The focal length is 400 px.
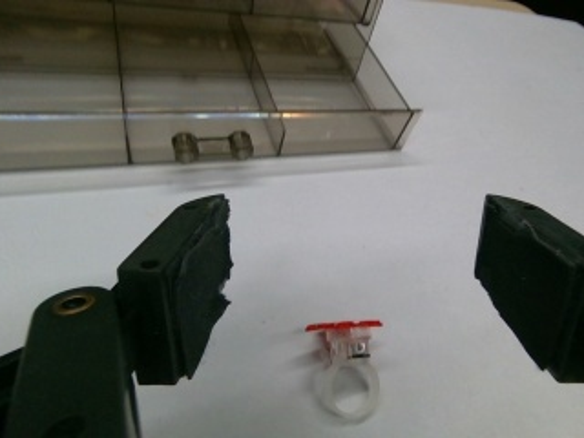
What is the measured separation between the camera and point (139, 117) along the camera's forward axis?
0.170 m

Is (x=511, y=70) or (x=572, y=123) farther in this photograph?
(x=511, y=70)

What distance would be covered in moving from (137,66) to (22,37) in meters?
0.060

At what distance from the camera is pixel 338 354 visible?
143 millimetres

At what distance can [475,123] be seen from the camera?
0.905ft

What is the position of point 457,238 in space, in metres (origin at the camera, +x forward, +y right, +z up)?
(0.200, 0.086, -0.010)

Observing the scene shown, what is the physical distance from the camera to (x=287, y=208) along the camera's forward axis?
0.190 metres

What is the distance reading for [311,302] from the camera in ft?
0.529

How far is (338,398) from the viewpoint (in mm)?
139

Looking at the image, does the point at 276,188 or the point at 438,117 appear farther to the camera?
the point at 438,117

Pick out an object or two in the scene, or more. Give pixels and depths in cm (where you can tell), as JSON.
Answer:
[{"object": "ring", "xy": [347, 369]}, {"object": "smoked plastic drawer box", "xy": [170, 83], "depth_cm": 23.1}]

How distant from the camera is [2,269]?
14.8 cm

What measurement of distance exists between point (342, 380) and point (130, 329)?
93 millimetres

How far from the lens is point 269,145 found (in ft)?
0.662

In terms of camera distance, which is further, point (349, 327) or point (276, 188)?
point (276, 188)

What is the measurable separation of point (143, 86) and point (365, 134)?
0.410 ft

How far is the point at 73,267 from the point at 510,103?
322 mm

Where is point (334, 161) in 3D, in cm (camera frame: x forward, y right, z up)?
(21.8, 2.4, 3.2)
